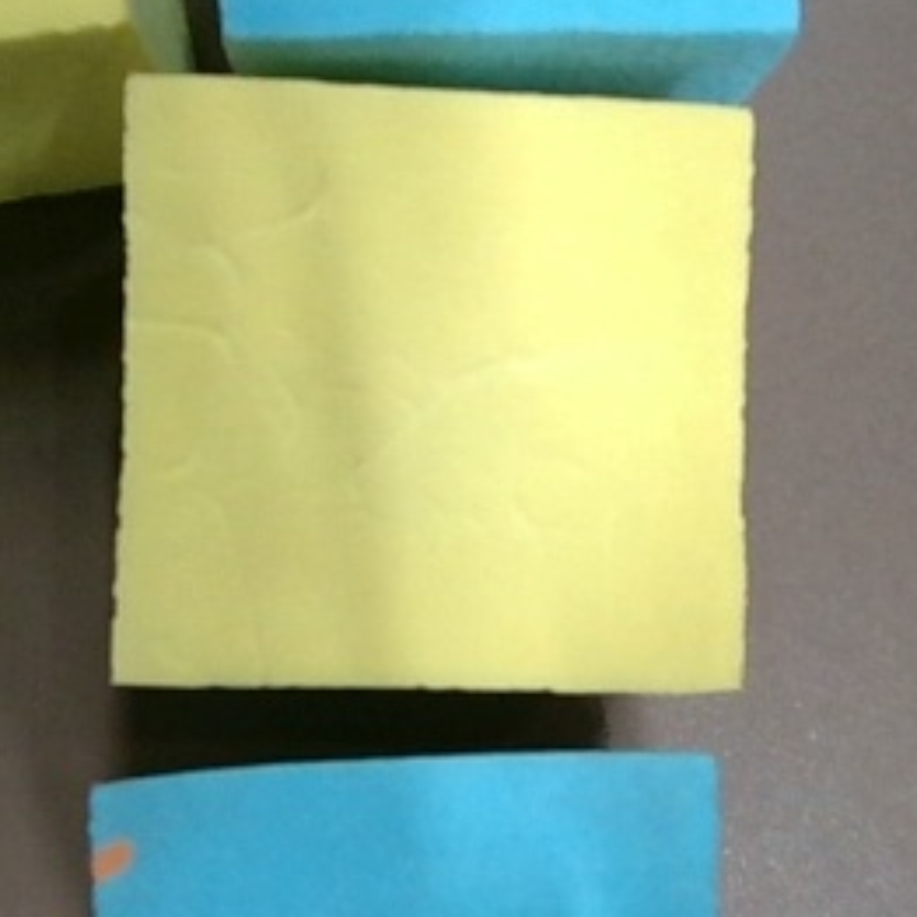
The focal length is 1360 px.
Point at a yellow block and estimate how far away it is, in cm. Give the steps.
Location: (435, 323)
Opposite edges: (128, 380), (740, 390)
Size in the image = √((740 − 128)² + (390 − 380)²) = 612 px
True size ≈ 6.0 cm
Distance from the camera = focal length × true size ÷ size in the image = 1360 × 6.0 ÷ 612 = 13.3 cm
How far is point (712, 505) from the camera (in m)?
0.135
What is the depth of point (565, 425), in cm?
13.4
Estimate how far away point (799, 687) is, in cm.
19.8
